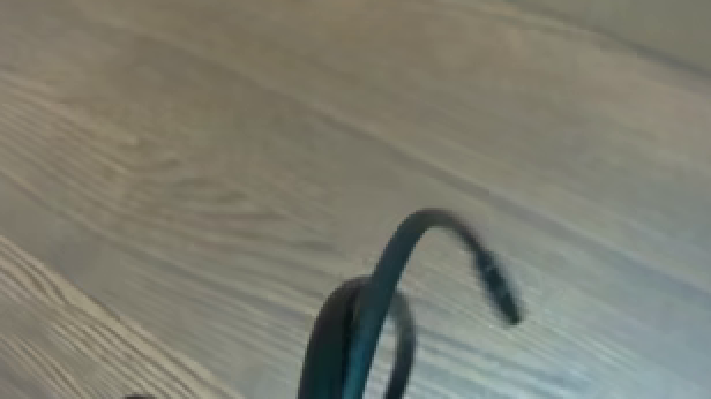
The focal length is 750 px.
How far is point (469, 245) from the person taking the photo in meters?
0.507

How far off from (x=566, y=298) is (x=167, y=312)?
272 mm

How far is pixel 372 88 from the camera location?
23.13 inches

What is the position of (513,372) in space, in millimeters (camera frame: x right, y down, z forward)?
(100, 110, 474)

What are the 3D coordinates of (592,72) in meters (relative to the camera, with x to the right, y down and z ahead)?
(0.178, -0.095, 0.570)

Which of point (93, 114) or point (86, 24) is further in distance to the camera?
point (86, 24)

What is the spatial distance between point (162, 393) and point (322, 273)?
13.4 cm

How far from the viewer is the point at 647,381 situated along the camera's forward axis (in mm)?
462

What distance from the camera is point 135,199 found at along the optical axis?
0.567m

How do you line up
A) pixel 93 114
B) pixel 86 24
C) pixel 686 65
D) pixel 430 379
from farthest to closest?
pixel 86 24 → pixel 93 114 → pixel 686 65 → pixel 430 379

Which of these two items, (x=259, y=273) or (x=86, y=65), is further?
(x=86, y=65)

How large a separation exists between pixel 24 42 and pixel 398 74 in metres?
0.336

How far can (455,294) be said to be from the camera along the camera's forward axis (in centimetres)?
50.3

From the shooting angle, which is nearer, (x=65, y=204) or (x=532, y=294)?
(x=532, y=294)

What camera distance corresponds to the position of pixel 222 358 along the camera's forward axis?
19.71 inches

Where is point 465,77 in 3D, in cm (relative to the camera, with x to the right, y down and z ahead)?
(8.4, -9.4, 58.3)

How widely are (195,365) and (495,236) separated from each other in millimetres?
223

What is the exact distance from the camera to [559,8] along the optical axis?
0.591 m

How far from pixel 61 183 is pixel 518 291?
0.357m

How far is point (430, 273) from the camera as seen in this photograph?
20.12 inches

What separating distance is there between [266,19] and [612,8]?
27.5cm

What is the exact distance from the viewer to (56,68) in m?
0.638

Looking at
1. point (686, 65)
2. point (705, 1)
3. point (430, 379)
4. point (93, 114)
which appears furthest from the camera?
point (93, 114)
